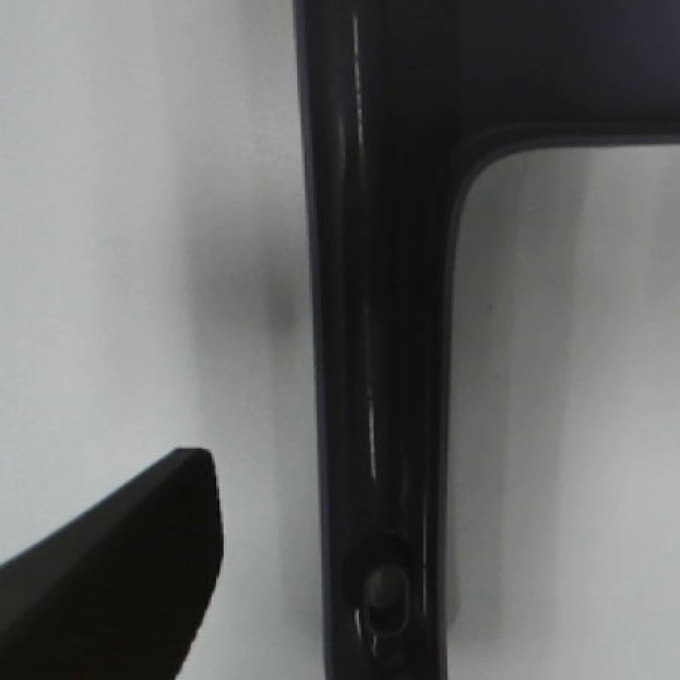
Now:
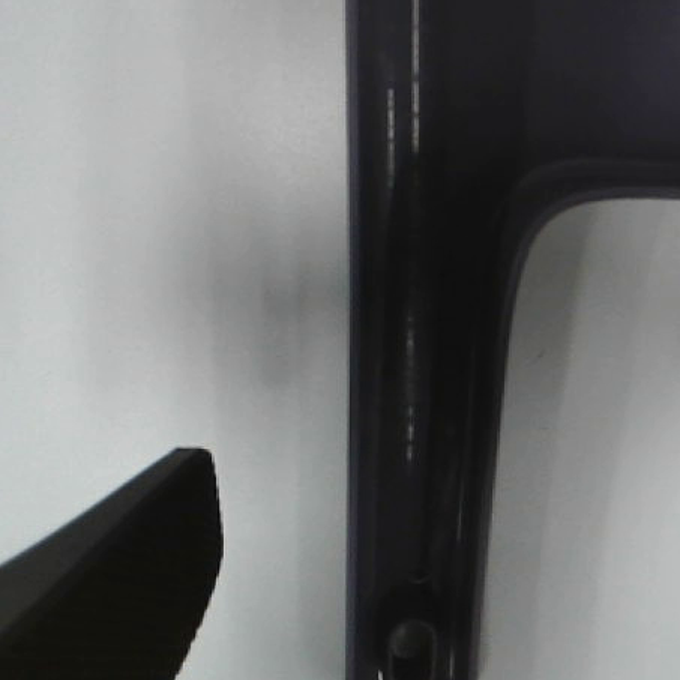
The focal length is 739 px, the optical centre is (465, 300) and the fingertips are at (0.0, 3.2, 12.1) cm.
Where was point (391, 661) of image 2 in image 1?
[367, 609]
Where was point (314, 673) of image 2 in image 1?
[303, 641]
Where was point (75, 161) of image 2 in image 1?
[75, 159]
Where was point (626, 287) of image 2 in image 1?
[562, 242]
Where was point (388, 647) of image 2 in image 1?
[364, 593]
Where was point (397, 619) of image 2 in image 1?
[371, 565]
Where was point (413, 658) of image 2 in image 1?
[389, 607]
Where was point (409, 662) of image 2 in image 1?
[385, 611]
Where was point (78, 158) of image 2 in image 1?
[77, 156]
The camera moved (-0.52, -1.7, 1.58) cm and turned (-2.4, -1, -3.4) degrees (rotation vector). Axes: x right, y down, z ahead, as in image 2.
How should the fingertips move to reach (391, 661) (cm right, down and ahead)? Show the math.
In image 1: (367, 609)
Lens distortion: small
Corrected for the turn = (367, 609) rotated by (2.4, 1, 3.4) degrees = (365, 567)
Disparity in y = 567 - 661 = -94 px
Pixels from centre = 567 - 300 = 267 px
Depth = (focal length * move down - pixels from centre * move ahead) / disparity = (739 * (-1.7) - 267 * 1.58) / (-94) = (-1256.3 - 421.86) / (-94) = -1678.16 / (-94) = 17.9 cm
Right of the camera = (x - centre x) * depth / focal length = (391 - 465) * 17.9 / 739 = -1.8 cm
Down from the camera = (y - centre y) * depth / focal length = (661 - 300) * 17.9 / 739 = 8.7 cm
Offset = (right, down, depth) - fingertips = (-1.8, 8.7, 17.9) - (0.0, 3.2, 12.1) = (-1.8, 5.5, 5.8) cm
Would closing now pinch that exact spot? no
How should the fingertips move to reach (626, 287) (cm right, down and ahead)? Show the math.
In image 1: (562, 242)
Lens distortion: small
Corrected for the turn = (562, 242) rotated by (2.4, 1, 3.4) degrees = (580, 217)
Disparity in y = 217 - 287 = -70 px
Pixels from centre = 217 - 300 = -83 px
Depth = (focal length * move down - pixels from centre * move ahead) / disparity = (739 * (-1.7) - (-83) * 1.58) / (-70) = (-1256.3 - (-131.14)) / (-70) = -1125.16 / (-70) = 16.1 cm
Right of the camera = (x - centre x) * depth / focal length = (626 - 465) * 16.1 / 739 = 3.5 cm
Down from the camera = (y - centre y) * depth / focal length = (287 - 300) * 16.1 / 739 = -0.3 cm
Offset = (right, down, depth) - fingertips = (3.5, -0.3, 16.1) - (0.0, 3.2, 12.1) = (3.5, -3.5, 4.0) cm
Would closing now pinch that exact spot? no
